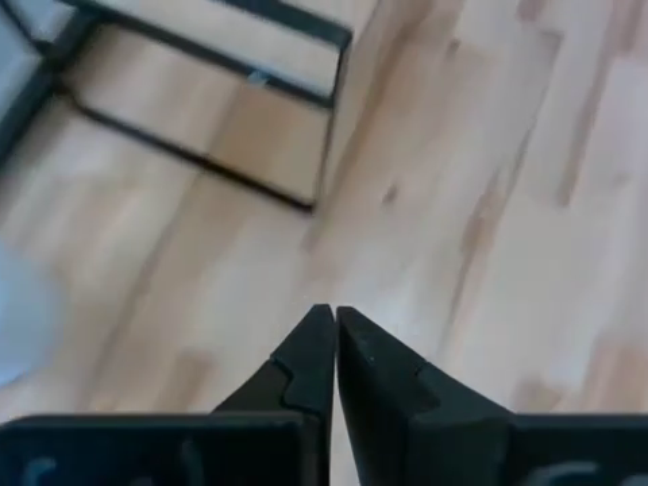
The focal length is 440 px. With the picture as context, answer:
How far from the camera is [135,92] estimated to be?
0.351 meters

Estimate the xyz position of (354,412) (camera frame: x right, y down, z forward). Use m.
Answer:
(0.006, 0.032, 0.082)

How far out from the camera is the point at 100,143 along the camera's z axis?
0.335 meters

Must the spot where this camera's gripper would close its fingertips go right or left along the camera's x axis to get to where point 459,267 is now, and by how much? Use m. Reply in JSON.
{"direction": "right", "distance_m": 0.096}

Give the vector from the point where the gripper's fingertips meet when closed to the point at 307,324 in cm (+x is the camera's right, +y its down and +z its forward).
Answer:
(-0.6, -0.3, -1.9)

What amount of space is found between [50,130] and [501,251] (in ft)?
1.196

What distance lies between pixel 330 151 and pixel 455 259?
0.413ft

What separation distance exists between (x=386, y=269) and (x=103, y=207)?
0.217 meters

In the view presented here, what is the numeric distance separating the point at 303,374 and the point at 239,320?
242 mm

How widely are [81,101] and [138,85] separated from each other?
0.157 ft

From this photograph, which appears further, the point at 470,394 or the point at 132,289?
the point at 132,289

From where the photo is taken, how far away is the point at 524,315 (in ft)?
1.047

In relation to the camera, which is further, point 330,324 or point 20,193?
point 20,193

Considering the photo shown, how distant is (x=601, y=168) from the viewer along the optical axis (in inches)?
14.23

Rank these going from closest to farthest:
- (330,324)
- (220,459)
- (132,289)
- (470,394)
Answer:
(220,459) → (470,394) → (330,324) → (132,289)

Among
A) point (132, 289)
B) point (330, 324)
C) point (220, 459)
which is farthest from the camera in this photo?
point (132, 289)

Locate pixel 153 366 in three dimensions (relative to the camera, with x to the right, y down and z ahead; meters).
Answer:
(-0.116, 0.084, 0.287)

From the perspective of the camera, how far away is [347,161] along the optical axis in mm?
345

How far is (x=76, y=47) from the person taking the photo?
0.360m

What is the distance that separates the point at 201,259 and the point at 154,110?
5.32 inches

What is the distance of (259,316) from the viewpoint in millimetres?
303

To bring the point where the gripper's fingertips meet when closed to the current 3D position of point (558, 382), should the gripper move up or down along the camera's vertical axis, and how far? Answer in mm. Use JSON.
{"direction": "down", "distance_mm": 75}

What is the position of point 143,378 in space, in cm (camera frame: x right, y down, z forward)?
(-12.1, 9.1, 28.4)

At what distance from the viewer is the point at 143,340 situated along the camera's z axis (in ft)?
0.956

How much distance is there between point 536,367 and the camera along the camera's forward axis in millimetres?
309

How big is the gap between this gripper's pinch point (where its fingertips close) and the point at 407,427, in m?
0.054

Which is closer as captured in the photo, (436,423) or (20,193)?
(436,423)
